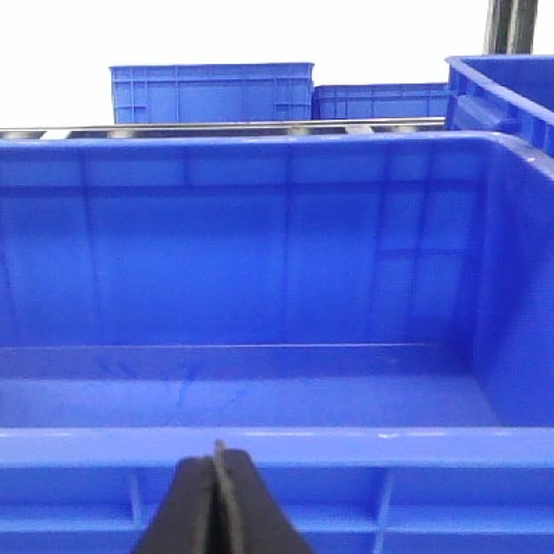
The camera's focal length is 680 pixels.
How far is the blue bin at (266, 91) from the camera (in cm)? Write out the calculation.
Actual size ≈ 41.9 cm
Opposite edges: (113, 95), (311, 91)
Size in the image = √((311 − 113)² + (95 − 91)²) = 198 px
Distance = focal length × actual size / size in the image = 680 × 41.9 / 198 = 143.9 cm
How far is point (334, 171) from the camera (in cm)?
46.2
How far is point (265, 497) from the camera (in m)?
0.096
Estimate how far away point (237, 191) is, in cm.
46.8
